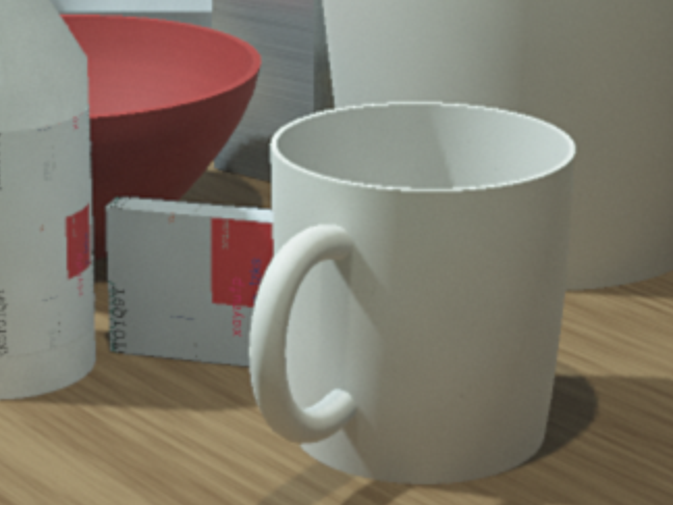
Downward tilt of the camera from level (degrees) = 20
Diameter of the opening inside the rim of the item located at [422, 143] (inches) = 3
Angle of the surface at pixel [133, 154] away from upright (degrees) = 25
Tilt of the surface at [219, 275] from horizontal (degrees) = 90
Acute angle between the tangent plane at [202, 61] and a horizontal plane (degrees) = 68
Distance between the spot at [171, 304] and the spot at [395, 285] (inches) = 5
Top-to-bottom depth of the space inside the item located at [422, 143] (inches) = 3
